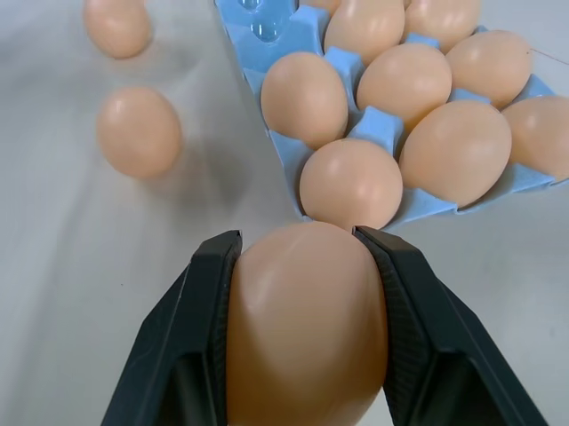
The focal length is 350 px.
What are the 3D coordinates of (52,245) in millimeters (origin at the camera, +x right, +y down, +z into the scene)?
(-108, 16, 164)

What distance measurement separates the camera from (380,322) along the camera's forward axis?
72mm

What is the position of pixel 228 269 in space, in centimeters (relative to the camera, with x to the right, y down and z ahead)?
(-1.1, 1.2, 7.5)

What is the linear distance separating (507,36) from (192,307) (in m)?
0.199

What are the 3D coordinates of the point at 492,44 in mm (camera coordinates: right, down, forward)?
(103, -82, 168)

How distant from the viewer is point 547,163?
0.144 meters

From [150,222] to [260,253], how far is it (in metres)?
0.108

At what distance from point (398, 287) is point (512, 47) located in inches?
6.50

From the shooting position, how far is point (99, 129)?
15.8cm

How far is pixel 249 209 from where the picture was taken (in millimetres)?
173

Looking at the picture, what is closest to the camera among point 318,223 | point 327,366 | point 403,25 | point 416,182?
point 327,366

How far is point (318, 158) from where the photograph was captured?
0.470 ft

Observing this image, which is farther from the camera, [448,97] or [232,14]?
[232,14]

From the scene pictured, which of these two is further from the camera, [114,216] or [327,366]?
[114,216]

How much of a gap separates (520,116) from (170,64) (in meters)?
0.218

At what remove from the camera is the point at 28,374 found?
13.3 centimetres

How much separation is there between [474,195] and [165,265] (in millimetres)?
135

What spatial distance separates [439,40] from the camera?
0.627 ft

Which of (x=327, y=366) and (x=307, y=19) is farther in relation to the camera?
(x=307, y=19)

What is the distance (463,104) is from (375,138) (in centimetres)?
3.9

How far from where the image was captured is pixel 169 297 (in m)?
0.067

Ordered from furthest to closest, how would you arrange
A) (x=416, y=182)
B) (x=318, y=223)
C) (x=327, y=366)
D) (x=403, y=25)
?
(x=403, y=25)
(x=416, y=182)
(x=318, y=223)
(x=327, y=366)

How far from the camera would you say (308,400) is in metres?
0.063
